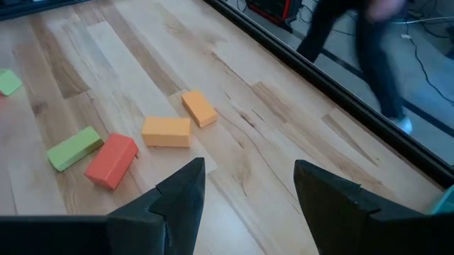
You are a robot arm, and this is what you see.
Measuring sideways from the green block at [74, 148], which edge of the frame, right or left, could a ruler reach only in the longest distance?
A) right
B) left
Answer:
A
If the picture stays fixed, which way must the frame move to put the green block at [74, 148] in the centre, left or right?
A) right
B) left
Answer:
B
